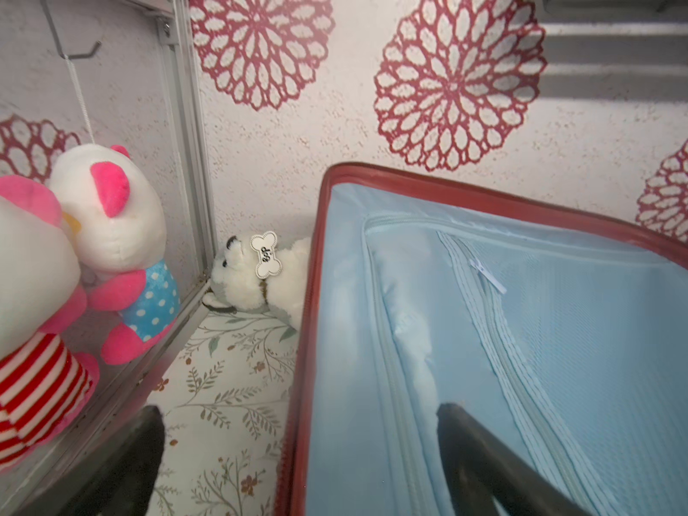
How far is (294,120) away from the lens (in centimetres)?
42.3

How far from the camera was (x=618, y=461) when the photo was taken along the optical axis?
0.446 feet

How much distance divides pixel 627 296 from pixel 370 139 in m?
0.32

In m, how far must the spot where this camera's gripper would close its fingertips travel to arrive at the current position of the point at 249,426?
0.22

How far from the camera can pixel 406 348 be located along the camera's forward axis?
5.80 inches

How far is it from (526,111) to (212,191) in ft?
1.56

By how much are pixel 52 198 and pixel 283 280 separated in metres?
0.20

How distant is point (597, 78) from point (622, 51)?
0.03m

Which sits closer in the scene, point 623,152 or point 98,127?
point 98,127

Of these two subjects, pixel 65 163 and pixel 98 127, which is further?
pixel 98 127

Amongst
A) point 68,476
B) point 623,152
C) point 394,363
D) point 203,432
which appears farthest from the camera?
point 623,152

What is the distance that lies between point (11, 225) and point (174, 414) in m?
0.21

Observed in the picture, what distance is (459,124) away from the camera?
1.368ft

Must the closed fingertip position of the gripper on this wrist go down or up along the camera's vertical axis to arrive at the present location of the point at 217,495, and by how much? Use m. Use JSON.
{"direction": "down", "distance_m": 0.127}

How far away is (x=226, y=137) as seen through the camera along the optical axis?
44.1cm

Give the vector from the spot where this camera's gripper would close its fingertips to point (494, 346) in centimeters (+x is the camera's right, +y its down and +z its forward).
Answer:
(9.0, -0.6, 6.8)

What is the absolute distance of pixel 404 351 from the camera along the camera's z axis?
146 mm

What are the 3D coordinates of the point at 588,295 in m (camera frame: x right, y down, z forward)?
(0.161, 0.023, 0.214)

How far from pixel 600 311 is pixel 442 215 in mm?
112

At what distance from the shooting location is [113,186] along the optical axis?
208 mm

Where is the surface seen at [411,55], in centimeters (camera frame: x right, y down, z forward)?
(8.4, -24.3, 38.1)

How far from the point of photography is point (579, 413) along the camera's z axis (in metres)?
0.15

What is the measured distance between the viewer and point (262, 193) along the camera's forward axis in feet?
1.58

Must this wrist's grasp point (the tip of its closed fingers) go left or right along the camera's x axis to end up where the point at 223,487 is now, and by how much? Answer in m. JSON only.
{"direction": "left", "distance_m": 0.086}

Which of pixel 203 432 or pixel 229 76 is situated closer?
pixel 203 432

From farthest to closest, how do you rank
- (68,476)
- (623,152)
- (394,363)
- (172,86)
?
(623,152), (172,86), (394,363), (68,476)

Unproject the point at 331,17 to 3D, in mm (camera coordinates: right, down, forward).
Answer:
(-18, -287, 364)
